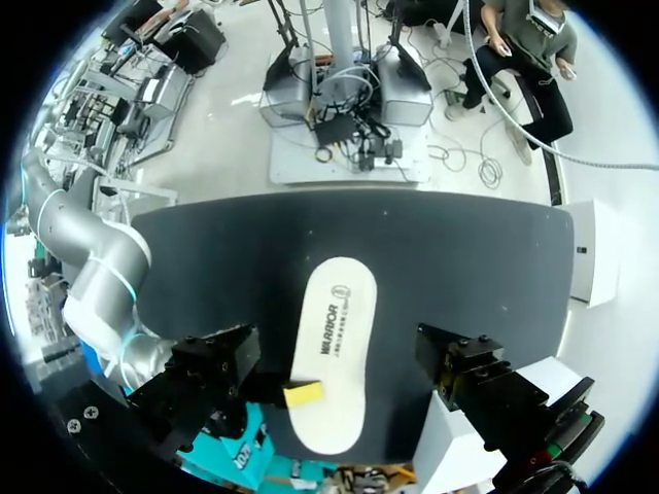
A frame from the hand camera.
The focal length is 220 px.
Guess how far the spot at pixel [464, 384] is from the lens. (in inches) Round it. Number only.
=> 2
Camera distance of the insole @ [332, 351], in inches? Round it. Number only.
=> 8
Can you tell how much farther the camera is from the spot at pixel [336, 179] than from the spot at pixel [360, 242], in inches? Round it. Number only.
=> 26
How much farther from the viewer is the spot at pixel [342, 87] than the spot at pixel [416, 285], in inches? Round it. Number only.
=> 19
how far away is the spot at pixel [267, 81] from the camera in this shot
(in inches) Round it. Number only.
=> 27
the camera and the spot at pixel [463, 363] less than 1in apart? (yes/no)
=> No.
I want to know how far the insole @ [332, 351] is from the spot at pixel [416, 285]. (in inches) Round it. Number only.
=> 8
